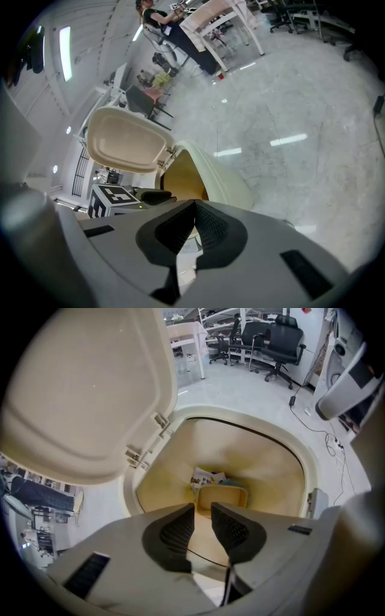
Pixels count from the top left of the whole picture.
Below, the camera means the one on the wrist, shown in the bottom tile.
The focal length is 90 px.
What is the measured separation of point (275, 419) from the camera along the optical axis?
21.94 inches

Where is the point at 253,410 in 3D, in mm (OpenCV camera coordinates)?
(461, -414, 623)

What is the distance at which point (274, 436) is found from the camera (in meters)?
0.111

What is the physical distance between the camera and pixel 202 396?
0.801 m

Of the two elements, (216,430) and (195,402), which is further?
(195,402)

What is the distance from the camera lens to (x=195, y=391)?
0.867 metres

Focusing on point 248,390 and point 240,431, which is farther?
point 248,390

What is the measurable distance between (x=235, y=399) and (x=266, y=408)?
287 millimetres

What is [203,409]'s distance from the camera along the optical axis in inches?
5.77

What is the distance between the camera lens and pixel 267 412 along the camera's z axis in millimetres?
599

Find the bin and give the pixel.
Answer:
(303, 466)

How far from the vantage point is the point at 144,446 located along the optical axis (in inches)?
4.50

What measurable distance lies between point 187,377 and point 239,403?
1066mm

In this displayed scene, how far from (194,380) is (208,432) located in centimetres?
135.6

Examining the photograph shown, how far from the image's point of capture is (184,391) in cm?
91.1

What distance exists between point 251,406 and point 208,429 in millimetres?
764

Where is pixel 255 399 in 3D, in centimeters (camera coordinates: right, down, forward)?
(54.5, -57.7, 67.5)

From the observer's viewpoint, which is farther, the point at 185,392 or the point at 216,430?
the point at 185,392

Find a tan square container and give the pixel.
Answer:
(221, 497)
